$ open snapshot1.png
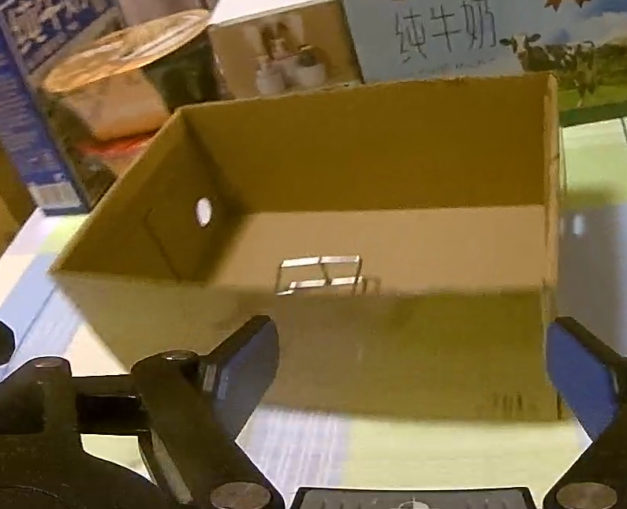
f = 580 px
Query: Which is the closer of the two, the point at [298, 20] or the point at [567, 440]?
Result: The point at [567, 440]
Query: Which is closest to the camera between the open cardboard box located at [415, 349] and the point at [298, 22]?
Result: The open cardboard box located at [415, 349]
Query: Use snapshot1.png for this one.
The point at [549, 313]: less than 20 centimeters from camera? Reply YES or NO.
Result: NO
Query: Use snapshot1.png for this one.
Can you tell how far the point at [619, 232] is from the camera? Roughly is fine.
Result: Roughly 43 centimeters
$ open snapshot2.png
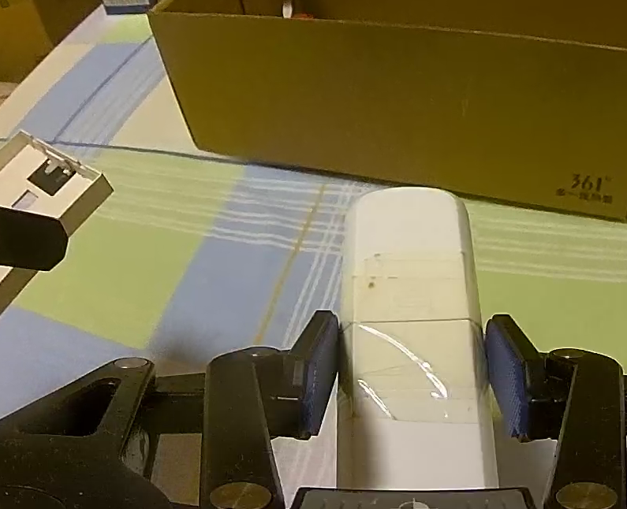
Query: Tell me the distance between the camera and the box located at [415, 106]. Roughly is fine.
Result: Roughly 34 centimeters
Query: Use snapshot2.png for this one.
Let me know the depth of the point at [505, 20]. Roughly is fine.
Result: Roughly 49 centimeters
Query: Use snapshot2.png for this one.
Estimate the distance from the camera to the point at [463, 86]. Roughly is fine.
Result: Roughly 32 centimeters
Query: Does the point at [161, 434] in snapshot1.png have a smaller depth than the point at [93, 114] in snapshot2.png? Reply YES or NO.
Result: YES
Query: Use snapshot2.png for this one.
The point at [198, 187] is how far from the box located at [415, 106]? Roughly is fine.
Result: Roughly 19 centimeters
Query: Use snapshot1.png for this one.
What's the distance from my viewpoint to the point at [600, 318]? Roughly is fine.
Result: Roughly 38 centimeters
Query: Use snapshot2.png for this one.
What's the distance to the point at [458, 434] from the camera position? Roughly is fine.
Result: Roughly 12 centimeters
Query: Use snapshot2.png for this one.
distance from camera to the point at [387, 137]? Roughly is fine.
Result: Roughly 38 centimeters
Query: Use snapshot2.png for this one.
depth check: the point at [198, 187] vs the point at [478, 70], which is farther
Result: The point at [198, 187]
